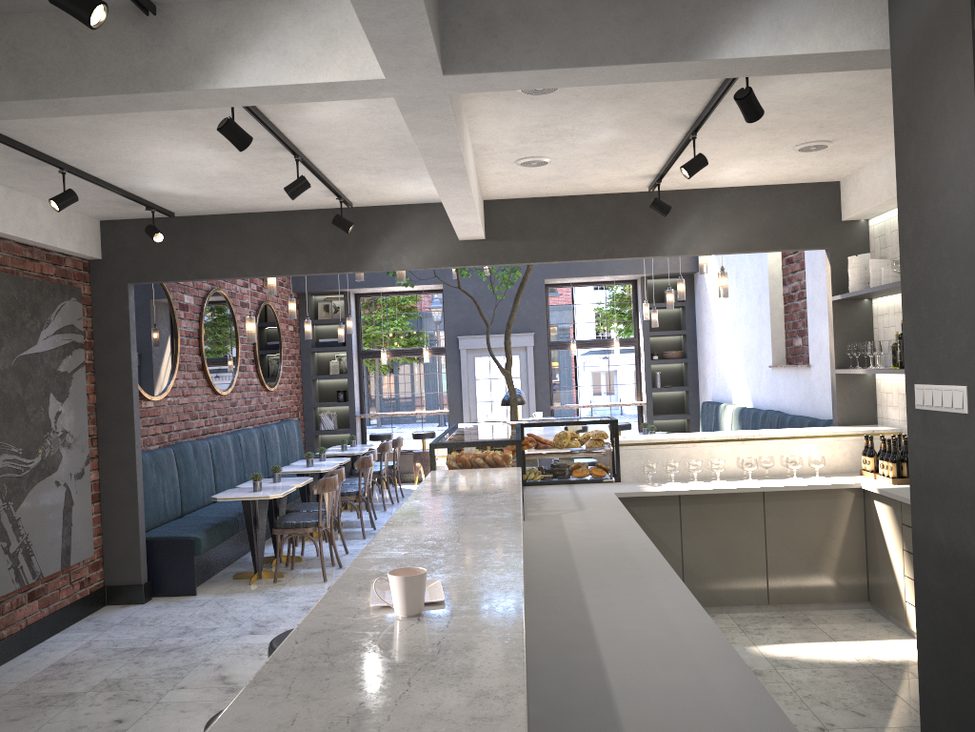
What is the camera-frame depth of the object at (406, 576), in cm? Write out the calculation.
Edge pixels: (370, 591), (444, 591)
True span parallel to the image plane ≈ 17.5 cm
Apparent span = 444 - 370 = 74 px
Focal length ≈ 840 px
Depth = focal length · true span / apparent span = 840 · 17.5 / 74 = 198.6 cm
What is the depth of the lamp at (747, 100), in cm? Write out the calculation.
Edge pixels: (745, 78), (763, 116)
True span parallel to the image plane ≈ 17.9 cm
Apparent span = √((763 - 745)² + (116 - 78)²) = 42 px
Depth = focal length · true span / apparent span = 840 · 17.9 / 42 = 358.0 cm
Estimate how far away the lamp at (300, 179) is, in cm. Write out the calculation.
Edge pixels: (295, 157), (295, 200)
True span parallel to the image plane ≈ 24.3 cm
Apparent span = 200 - 157 = 43 px
Depth = focal length · true span / apparent span = 840 · 24.3 / 43 = 474.7 cm
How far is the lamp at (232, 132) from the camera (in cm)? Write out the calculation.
Edge pixels: (222, 119), (250, 144)
True span parallel to the image plane ≈ 16.7 cm
Apparent span = √((250 - 222)² + (144 - 119)²) = 38 px
Depth = focal length · true span / apparent span = 840 · 16.7 / 38 = 369.2 cm
